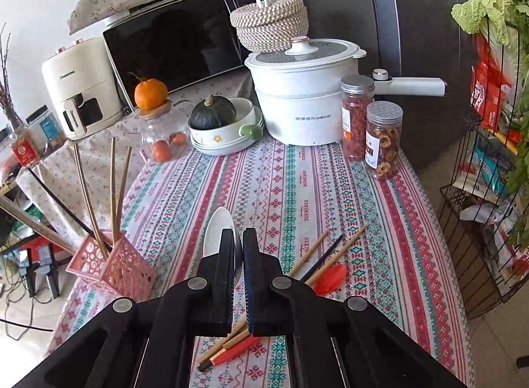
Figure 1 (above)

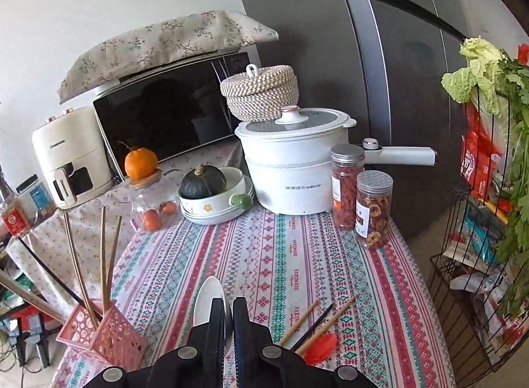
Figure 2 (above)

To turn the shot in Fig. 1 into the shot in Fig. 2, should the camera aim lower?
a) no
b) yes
a
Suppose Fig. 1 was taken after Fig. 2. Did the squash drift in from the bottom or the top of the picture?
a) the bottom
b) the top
a
